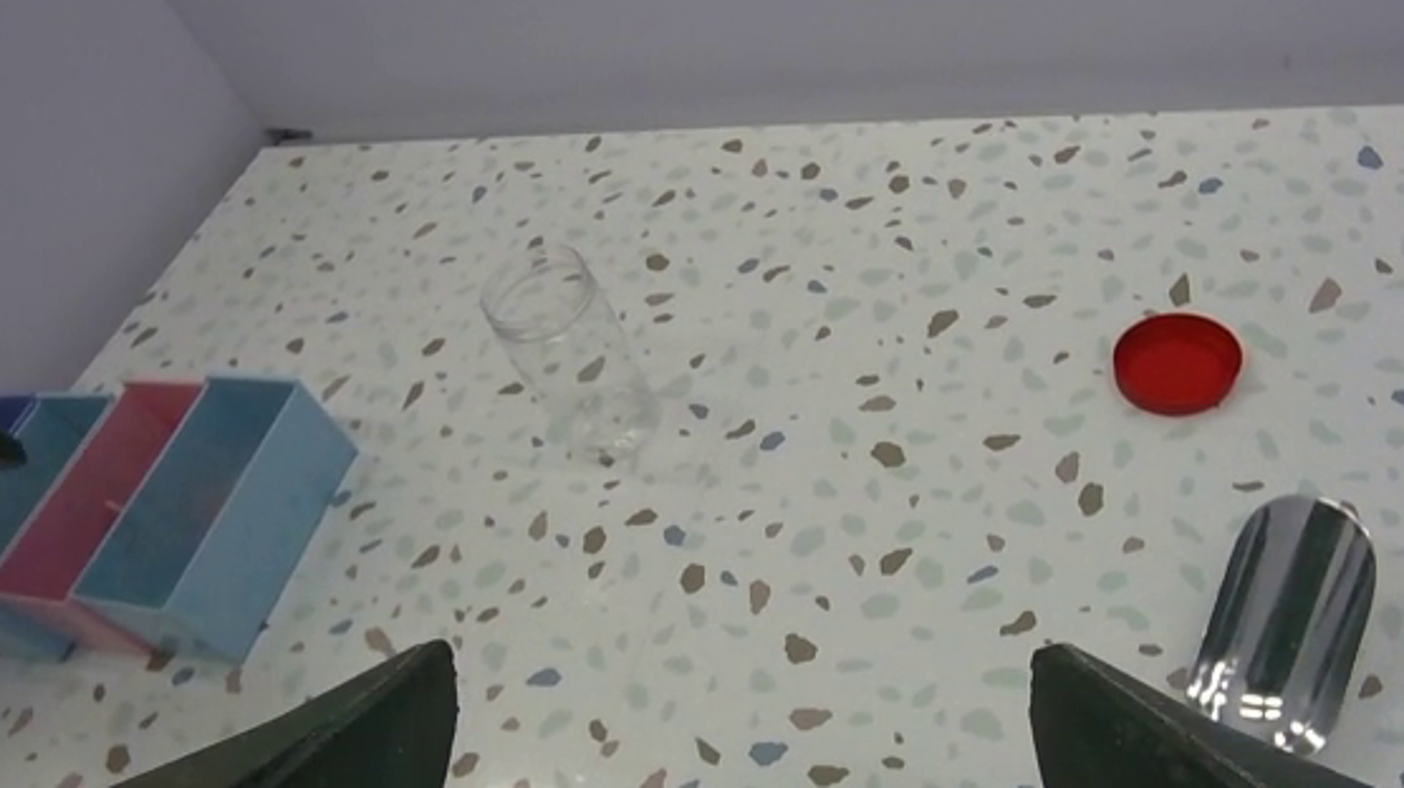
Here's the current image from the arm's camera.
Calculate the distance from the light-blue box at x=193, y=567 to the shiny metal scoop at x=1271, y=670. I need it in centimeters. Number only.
55.4
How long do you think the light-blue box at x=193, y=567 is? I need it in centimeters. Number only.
17.8
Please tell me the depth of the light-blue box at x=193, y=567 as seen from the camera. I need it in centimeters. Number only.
56.0
